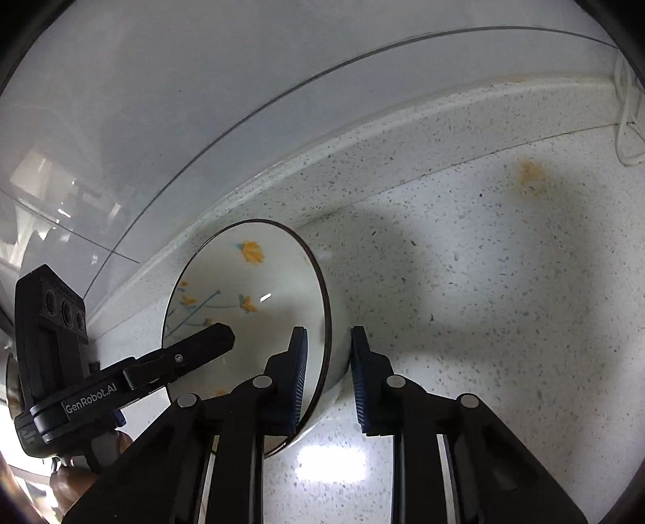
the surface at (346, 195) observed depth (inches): 7.8
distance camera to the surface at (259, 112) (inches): 5.2
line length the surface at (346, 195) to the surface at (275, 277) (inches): 3.5
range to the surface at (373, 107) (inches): 5.5
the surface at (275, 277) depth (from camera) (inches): 6.7
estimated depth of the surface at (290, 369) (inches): 3.6
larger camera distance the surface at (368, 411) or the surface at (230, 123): surface at (230, 123)
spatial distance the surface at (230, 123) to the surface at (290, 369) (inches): 6.0
